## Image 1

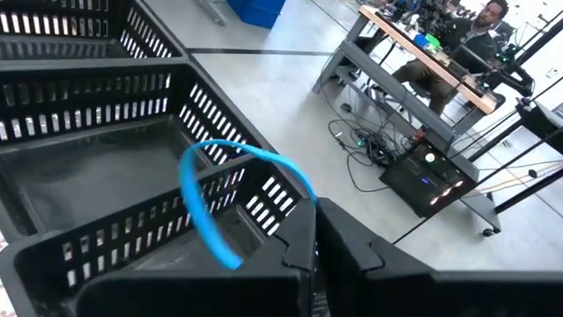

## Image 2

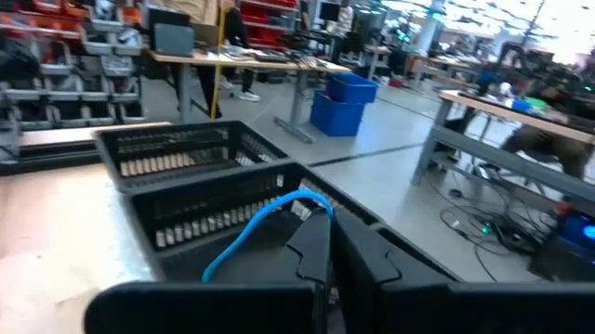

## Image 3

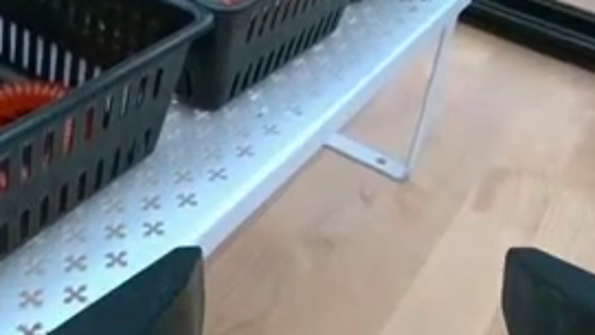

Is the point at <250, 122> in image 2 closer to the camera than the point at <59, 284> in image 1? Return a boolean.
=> False
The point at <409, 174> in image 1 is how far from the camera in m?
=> 2.23
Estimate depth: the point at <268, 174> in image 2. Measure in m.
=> 0.27
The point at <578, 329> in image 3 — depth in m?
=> 0.08
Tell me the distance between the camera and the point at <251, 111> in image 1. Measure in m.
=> 2.09
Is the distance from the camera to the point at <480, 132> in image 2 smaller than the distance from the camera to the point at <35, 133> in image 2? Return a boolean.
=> False
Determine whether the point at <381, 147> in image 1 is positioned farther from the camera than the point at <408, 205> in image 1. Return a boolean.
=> True
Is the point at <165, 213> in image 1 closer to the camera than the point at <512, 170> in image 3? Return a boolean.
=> True
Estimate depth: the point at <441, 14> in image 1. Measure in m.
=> 2.34
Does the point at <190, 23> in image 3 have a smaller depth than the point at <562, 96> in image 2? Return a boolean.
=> True
